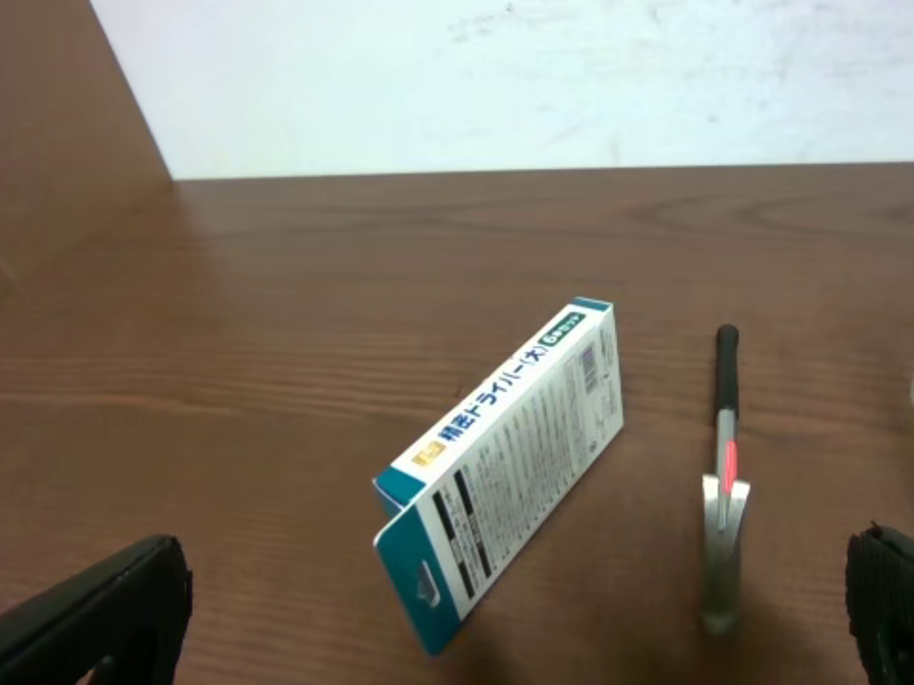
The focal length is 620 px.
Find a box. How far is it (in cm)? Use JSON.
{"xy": [473, 486], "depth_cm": 23.0}
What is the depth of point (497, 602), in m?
0.258
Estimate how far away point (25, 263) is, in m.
0.533
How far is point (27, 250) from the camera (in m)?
0.535
